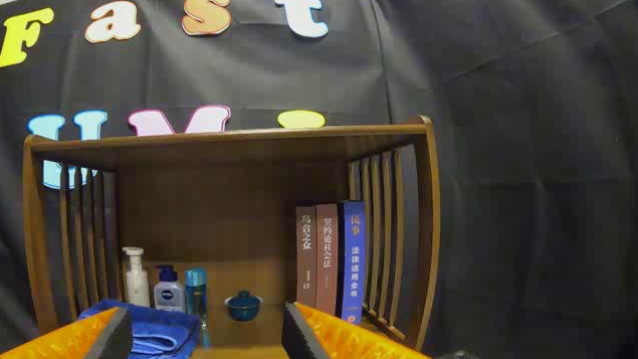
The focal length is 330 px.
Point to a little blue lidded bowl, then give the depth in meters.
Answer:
(242, 305), 0.584 meters

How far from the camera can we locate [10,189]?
0.81 metres

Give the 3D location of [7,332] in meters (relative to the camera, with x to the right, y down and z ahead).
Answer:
(-1.135, 0.747, 0.714)

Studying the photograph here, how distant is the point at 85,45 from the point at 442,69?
4.801 ft

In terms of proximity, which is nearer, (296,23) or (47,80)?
(47,80)

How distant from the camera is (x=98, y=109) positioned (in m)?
1.01

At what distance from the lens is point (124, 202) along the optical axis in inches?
26.17

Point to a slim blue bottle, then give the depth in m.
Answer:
(196,292), 0.556 m

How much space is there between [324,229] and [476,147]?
2.353 feet

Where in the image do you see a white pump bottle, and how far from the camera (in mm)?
(136, 278), 541 mm

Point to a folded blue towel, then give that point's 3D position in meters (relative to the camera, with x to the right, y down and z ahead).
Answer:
(159, 338), at (-0.206, 0.267, 0.379)

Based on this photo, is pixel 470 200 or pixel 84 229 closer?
pixel 84 229

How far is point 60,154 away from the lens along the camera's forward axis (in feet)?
1.20

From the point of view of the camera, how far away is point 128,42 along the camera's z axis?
3.545 feet

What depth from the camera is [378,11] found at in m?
1.45

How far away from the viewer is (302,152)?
0.58 meters

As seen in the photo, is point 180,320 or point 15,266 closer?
point 180,320

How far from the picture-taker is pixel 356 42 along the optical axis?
1379mm

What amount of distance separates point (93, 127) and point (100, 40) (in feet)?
1.53

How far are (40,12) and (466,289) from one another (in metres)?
2.17

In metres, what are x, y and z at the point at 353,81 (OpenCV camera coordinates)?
(0.165, -0.458, 1.335)
